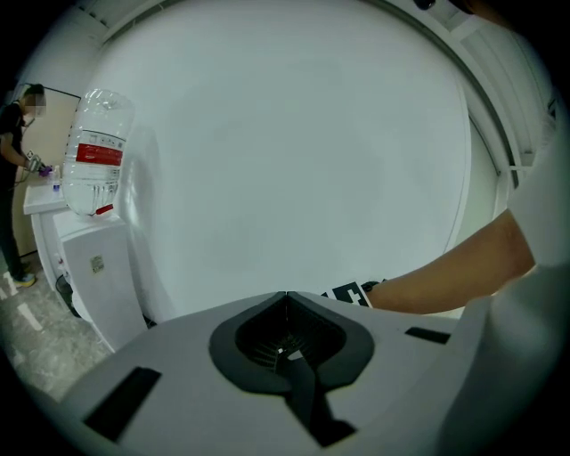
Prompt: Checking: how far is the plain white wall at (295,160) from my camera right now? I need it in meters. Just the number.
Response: 0.384

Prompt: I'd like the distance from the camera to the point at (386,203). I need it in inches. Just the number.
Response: 16.0

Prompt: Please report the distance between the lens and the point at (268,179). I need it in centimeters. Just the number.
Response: 39.9

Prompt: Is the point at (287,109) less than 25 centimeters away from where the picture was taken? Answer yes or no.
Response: no

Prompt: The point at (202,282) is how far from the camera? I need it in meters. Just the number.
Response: 0.490

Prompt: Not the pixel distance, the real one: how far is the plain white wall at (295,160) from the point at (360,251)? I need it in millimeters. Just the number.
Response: 385

